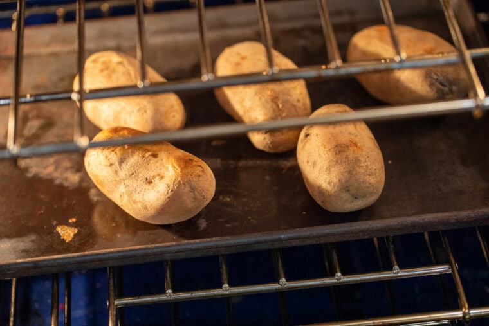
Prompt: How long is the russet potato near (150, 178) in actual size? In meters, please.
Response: Along its longest axis, the russet potato near (150, 178) measures 0.102 meters.

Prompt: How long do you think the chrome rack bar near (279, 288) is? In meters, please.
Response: Along its longest axis, the chrome rack bar near (279, 288) measures 0.266 meters.

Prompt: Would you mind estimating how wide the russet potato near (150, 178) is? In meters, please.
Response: The width of the russet potato near (150, 178) is 0.062 meters.

